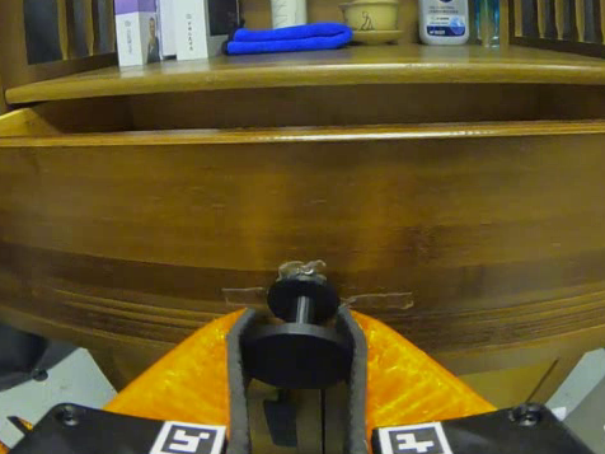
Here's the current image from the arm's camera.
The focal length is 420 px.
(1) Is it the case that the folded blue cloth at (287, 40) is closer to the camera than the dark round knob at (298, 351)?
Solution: no
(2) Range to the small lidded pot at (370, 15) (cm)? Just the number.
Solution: 41.9
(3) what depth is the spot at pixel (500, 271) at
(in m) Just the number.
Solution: 0.159
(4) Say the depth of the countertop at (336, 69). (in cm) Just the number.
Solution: 23.8
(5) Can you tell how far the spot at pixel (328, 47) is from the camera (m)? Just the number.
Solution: 0.390
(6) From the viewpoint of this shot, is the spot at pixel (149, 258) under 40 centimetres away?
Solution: yes
